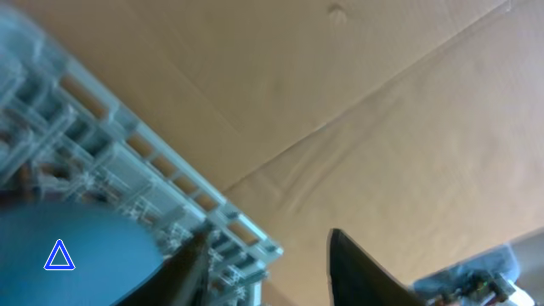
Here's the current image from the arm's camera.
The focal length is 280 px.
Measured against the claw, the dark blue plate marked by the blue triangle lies left.
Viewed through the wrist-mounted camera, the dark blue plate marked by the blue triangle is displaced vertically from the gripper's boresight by 4.3 cm down.
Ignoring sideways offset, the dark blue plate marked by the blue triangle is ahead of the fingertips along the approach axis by 4.1 cm.
